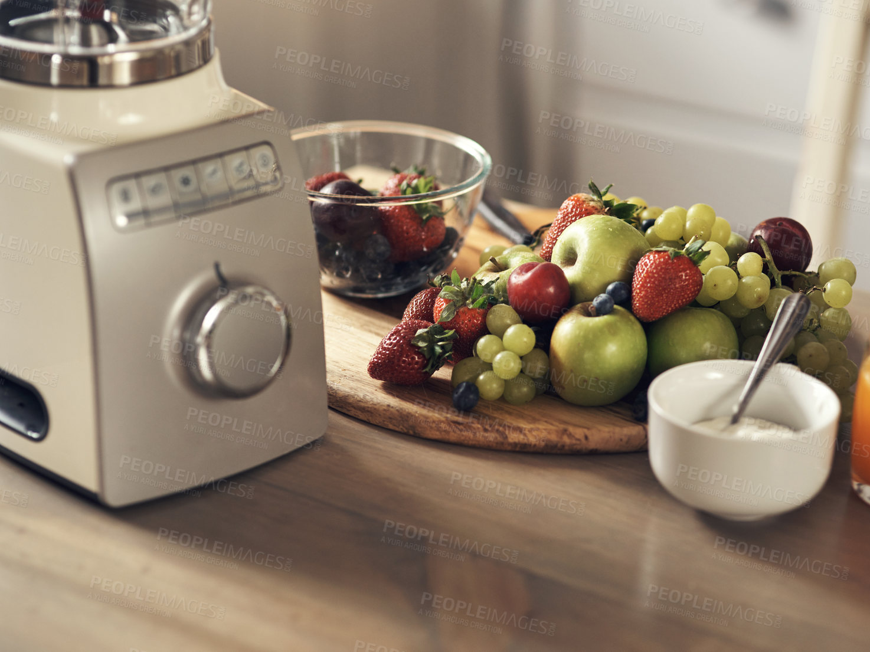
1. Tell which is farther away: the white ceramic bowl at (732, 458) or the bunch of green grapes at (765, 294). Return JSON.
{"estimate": "bunch of green grapes"}
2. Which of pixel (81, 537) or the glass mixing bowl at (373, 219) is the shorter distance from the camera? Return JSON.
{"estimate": "pixel (81, 537)"}
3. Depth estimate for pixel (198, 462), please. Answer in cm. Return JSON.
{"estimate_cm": 88.0}
